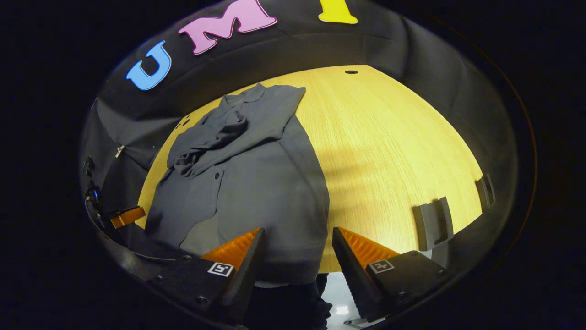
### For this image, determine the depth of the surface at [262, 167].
24.0cm

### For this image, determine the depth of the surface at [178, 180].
30.5cm

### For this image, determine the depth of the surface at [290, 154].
23.7cm

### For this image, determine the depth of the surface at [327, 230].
15.6cm

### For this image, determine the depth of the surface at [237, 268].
6.9cm

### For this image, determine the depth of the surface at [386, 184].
16.7cm

